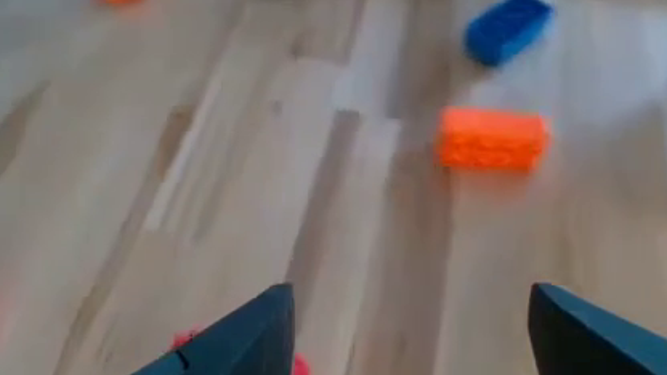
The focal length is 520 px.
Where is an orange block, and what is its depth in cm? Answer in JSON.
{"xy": [489, 140], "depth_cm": 31.1}
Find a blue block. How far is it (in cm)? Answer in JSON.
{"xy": [504, 31], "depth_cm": 36.9}
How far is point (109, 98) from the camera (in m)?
0.342
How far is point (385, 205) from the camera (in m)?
0.314
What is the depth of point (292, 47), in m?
0.377
